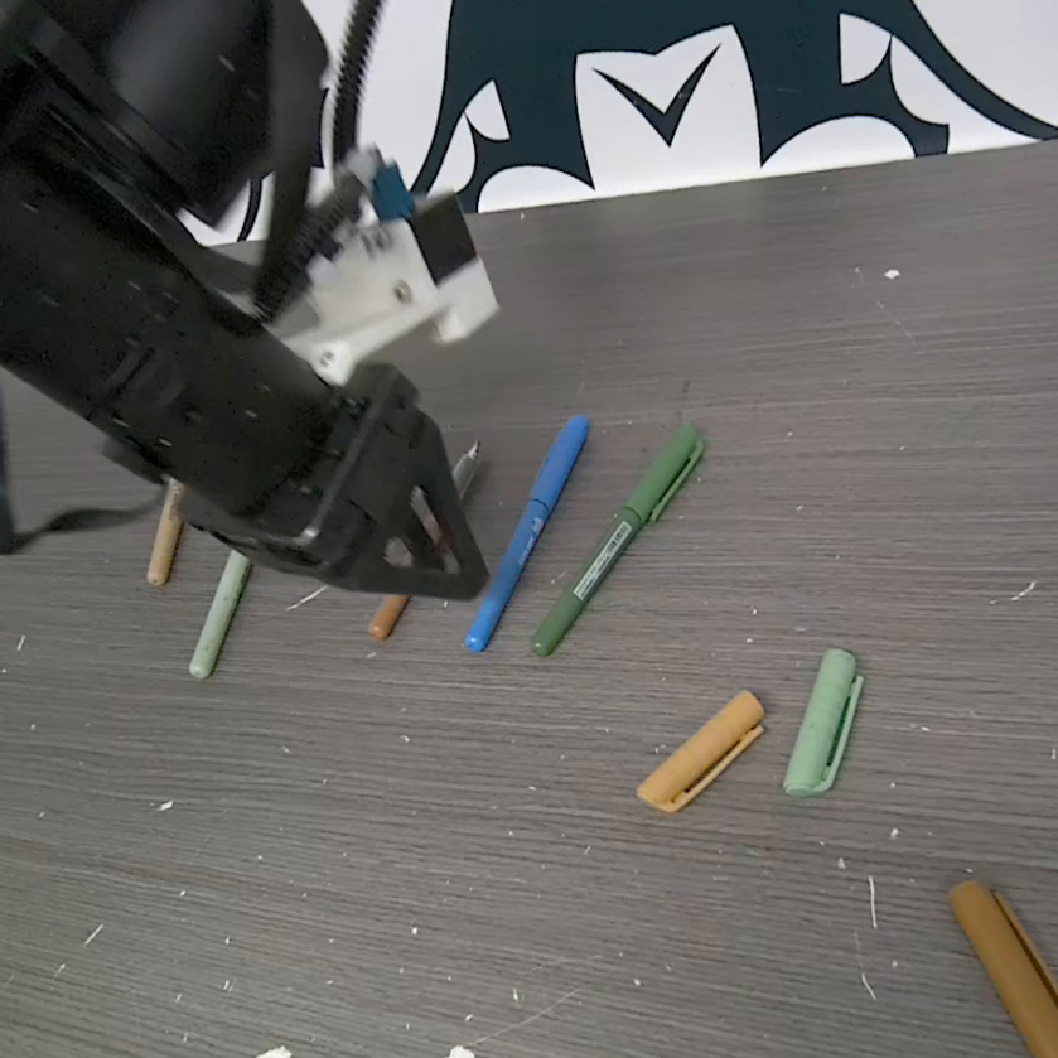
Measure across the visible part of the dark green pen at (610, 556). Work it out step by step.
Real size ≈ 13.4 cm
Endpoints: (541, 656), (697, 433)
Size in pixels = √((697 - 541)² + (656 - 433)²) = 272 px
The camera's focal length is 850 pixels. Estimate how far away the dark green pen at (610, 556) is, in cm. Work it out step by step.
Depth = focal length × real size / size in pixels = 850 × 13.4 / 272 = 41.9 cm
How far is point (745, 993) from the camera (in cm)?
28.7
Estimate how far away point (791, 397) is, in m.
0.44
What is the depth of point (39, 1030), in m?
0.35
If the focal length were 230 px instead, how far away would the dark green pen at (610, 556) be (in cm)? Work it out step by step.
Depth = focal length × real size / size in pixels = 230 × 13.4 / 272 = 11.3 cm
